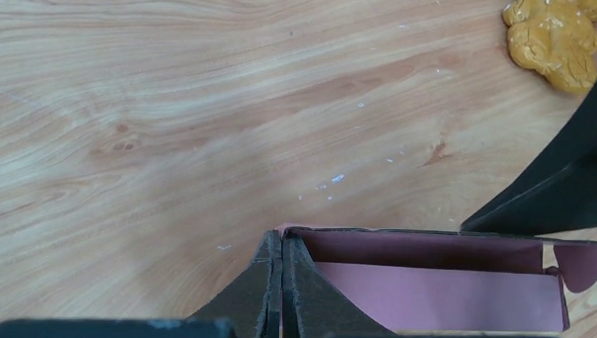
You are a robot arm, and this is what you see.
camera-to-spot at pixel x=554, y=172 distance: 13.7 centimeters
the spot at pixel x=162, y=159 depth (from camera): 23.1 centimeters
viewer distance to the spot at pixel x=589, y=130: 12.3 centimeters
